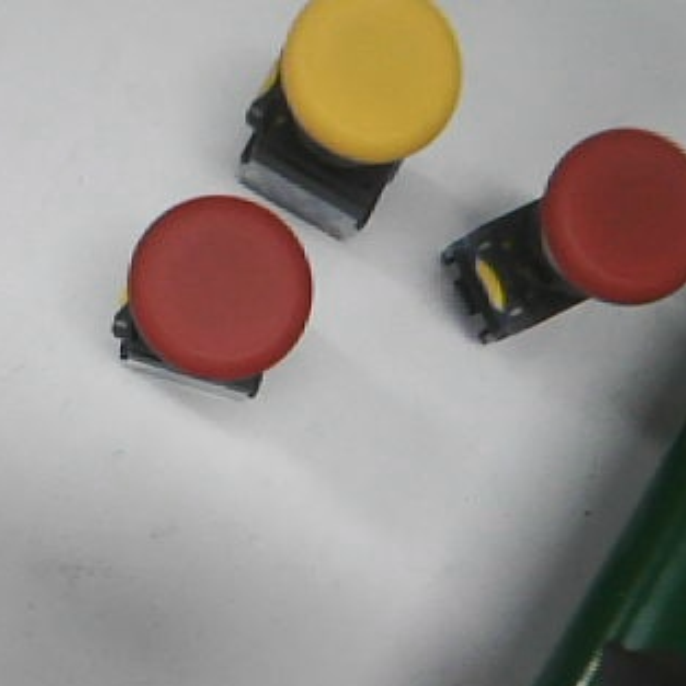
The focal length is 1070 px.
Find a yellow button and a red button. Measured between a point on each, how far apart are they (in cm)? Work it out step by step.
Yellow button: pixel (369, 66), depth ≈ 22.6 cm
Red button: pixel (218, 272), depth ≈ 22.0 cm
Gap across the image ≈ 5.4 cm
Depth gap = 22.6 - 22.0 = 0.6 cm
Straight-line distance = √(gap across the image² + depth gap²) = √(5.4² + 0.6²) = 5.4 cm
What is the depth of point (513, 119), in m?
0.31
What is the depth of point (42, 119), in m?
0.29
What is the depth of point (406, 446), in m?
0.30
